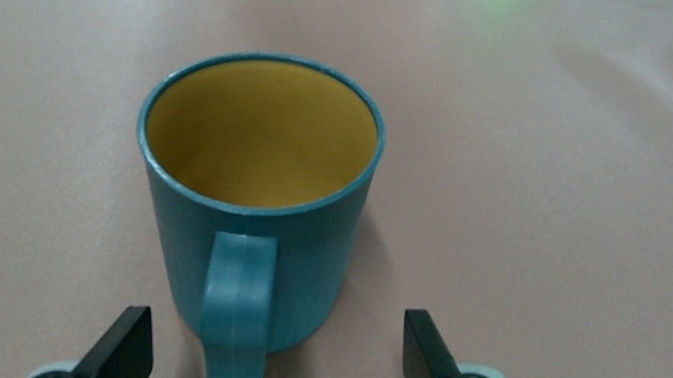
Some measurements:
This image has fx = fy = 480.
1. How far is the cup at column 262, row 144 laterally from where the fingertips are? [m] No need to be exact. Reply in plain English.
Estimate: 0.01 meters left.
2. In the direction the gripper is pointing, how far off is the cup? [m] No need to be exact. Reply in plain English.
0.05 meters more.
3. How much higher or lower than the tool line is the cup, as seen by the wrist camera? [m] No need to be exact. Reply in plain English.
Should be 0.06 meters up.
